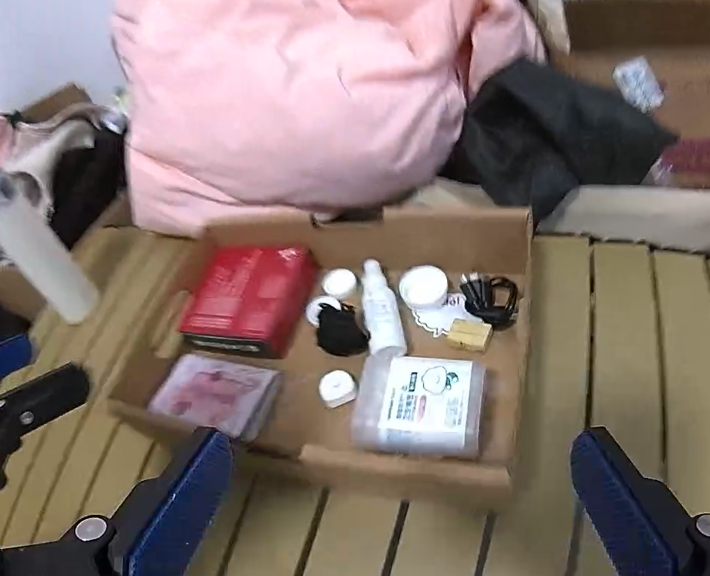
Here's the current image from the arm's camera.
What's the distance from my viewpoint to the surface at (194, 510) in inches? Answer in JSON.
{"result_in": 3.6}
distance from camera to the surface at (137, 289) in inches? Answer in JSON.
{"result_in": 20.9}
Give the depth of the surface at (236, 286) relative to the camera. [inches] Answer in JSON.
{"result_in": 16.4}
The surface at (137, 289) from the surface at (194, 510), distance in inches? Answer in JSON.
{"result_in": 19.7}
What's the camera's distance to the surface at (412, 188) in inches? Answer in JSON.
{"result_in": 17.8}
